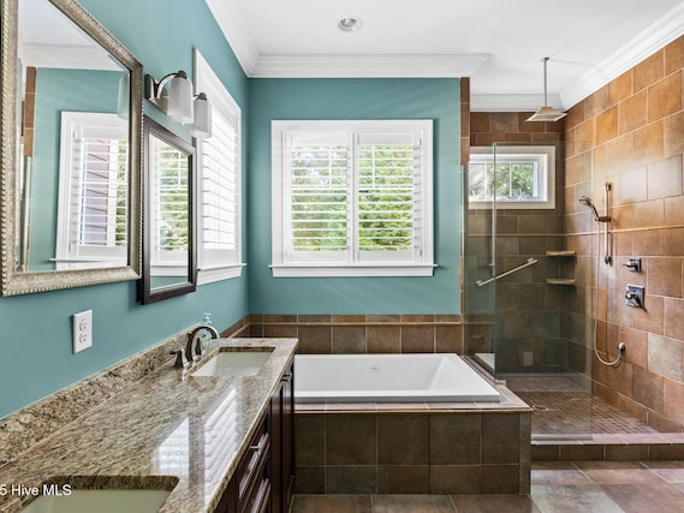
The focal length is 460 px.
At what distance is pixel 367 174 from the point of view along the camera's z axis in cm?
358

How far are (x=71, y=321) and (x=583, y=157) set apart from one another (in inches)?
122

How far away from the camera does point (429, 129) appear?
11.7ft

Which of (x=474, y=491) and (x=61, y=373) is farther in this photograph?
(x=474, y=491)

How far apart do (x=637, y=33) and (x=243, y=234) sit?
3096 millimetres

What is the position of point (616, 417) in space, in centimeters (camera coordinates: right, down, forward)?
(198, 116, 334)

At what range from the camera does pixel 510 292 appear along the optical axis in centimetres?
322

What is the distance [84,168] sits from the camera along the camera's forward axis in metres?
1.33

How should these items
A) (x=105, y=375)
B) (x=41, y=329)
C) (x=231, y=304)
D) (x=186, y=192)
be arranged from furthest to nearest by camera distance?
(x=231, y=304) → (x=186, y=192) → (x=105, y=375) → (x=41, y=329)

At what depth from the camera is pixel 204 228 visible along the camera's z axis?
254 centimetres

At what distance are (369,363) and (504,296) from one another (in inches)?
42.9

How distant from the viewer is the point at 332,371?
346 cm

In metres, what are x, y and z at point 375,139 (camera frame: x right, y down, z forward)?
(0.26, -0.90, 3.59)

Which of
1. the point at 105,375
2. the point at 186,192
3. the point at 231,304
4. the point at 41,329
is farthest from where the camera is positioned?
the point at 231,304

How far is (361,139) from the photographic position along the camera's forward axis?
11.8 ft

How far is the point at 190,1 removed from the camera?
227cm

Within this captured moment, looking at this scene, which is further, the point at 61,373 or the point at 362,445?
the point at 362,445

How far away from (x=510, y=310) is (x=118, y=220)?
8.51 ft

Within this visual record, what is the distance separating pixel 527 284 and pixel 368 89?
73.9 inches

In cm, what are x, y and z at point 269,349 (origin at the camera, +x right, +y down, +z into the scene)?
(-34, 44, 222)

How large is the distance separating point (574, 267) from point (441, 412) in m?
1.53

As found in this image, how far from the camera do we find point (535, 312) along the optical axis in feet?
10.5

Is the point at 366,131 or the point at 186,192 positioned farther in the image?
the point at 366,131
